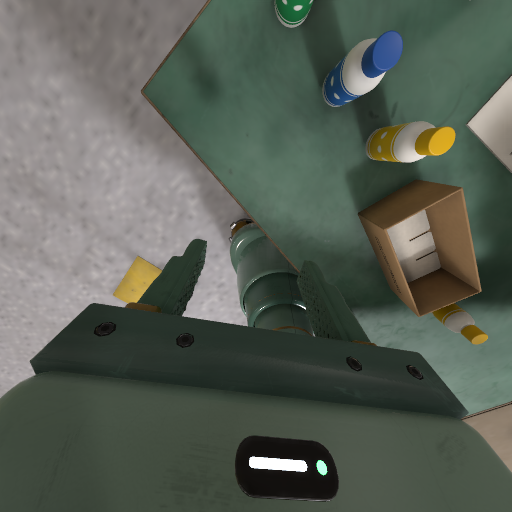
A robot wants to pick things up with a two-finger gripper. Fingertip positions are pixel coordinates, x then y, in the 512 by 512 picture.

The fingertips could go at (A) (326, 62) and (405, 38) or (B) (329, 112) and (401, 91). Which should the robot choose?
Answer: A

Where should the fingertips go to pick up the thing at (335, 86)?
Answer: [[352, 31], [374, 101]]

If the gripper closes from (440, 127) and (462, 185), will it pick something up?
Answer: No

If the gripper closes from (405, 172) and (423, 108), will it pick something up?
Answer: Yes

